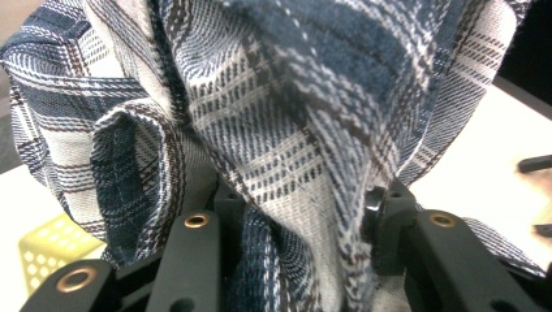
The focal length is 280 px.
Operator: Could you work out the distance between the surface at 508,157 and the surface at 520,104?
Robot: 0.133m
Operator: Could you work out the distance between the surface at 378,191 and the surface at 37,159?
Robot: 0.112m
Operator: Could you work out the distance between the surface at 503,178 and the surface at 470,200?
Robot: 0.072m
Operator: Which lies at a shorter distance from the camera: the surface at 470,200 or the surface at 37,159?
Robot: the surface at 37,159
